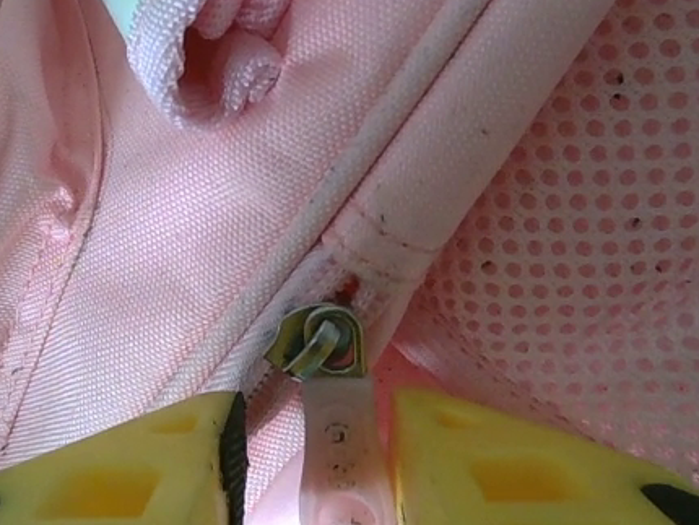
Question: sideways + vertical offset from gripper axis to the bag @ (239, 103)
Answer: Left 1.0 centimetres, up 4.4 centimetres

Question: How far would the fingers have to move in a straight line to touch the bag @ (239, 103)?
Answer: 4.7 centimetres

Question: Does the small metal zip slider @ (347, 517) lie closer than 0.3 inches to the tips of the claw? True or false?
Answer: False

